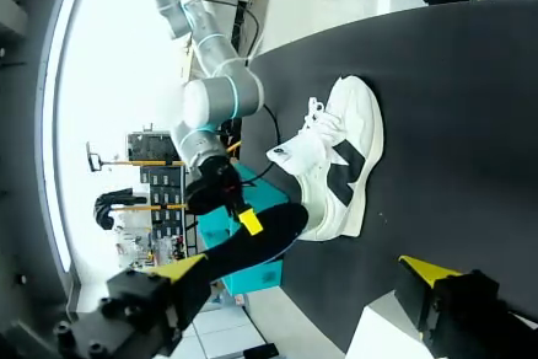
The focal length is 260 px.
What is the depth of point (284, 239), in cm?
39.9
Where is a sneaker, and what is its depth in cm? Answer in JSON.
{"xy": [337, 157], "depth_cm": 40.2}
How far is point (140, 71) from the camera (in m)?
2.59
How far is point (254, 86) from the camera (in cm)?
47.2
